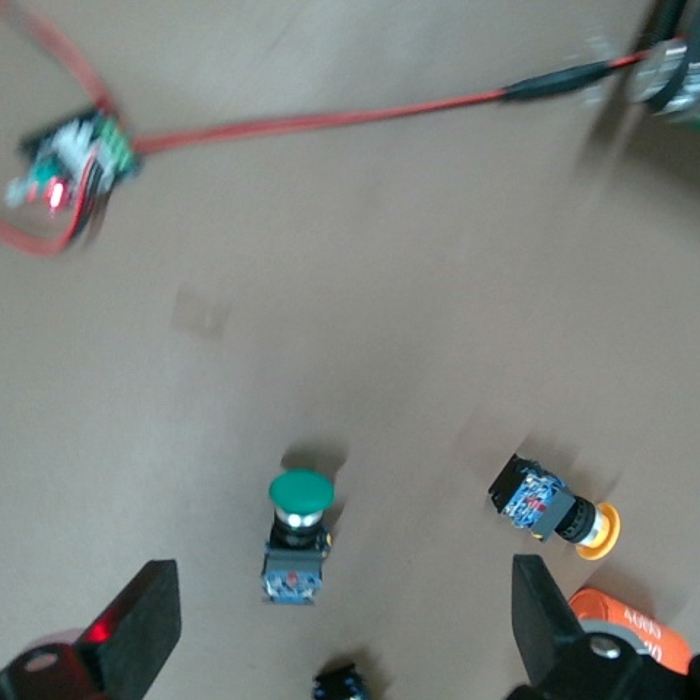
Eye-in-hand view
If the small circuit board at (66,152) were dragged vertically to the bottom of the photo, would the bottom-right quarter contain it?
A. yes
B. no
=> B.
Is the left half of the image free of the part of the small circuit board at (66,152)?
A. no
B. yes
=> A.
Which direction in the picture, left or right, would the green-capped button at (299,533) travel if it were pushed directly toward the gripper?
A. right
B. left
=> A.
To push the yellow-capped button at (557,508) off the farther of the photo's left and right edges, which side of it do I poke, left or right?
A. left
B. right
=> B.
